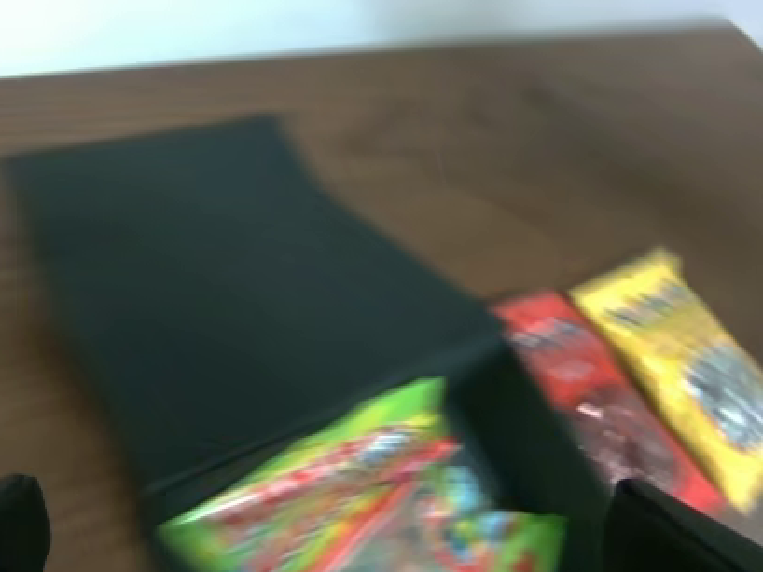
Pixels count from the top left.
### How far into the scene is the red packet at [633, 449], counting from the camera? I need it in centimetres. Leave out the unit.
36.7

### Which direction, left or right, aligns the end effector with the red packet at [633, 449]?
right

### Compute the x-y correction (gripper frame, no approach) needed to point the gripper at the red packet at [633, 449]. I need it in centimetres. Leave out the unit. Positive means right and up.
[19.1, -17.4]

